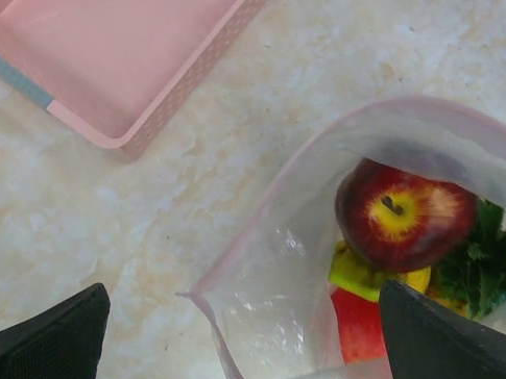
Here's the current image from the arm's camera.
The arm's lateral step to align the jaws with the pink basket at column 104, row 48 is 13.9 centimeters to the left.
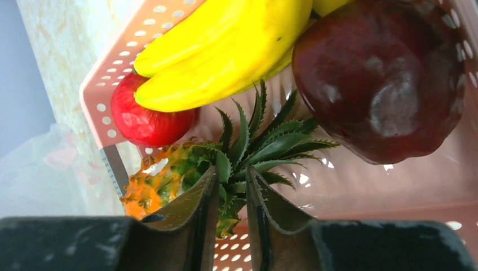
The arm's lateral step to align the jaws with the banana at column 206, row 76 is 1.8 centimeters to the left.
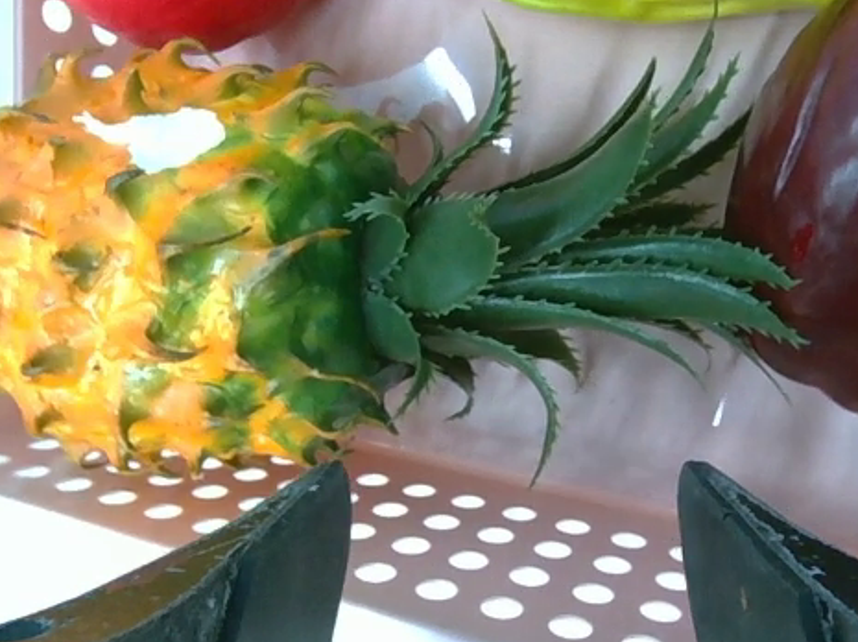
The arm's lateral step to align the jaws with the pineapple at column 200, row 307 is 6.0 centimeters to the left.
